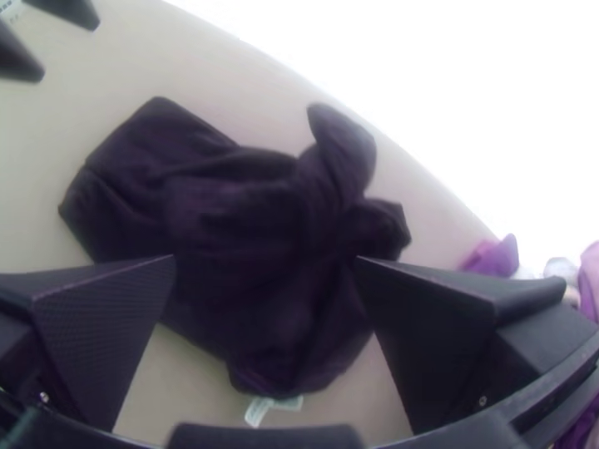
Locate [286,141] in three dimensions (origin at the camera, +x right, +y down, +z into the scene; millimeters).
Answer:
(-13, -90, 303)

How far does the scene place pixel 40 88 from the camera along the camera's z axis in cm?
24.3

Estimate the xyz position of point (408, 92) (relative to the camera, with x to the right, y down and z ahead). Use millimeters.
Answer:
(172, -195, 382)

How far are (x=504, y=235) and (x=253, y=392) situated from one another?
1.275 feet

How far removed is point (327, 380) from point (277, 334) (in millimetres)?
59

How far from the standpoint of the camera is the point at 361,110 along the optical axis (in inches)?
13.50

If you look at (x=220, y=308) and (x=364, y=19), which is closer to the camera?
(x=220, y=308)

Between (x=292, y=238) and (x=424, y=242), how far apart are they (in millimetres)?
200

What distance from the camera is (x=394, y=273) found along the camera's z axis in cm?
8.2

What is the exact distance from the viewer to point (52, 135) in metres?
0.235

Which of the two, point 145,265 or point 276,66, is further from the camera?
point 276,66

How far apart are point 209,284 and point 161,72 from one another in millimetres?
282

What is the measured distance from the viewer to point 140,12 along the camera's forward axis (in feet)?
1.041

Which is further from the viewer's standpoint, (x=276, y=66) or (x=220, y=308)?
(x=276, y=66)

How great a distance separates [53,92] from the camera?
9.74 inches

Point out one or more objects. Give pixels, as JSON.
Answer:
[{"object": "rumpled shirt", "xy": [225, 208]}]

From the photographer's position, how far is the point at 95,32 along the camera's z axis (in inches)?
11.36

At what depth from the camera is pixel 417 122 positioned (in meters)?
0.364
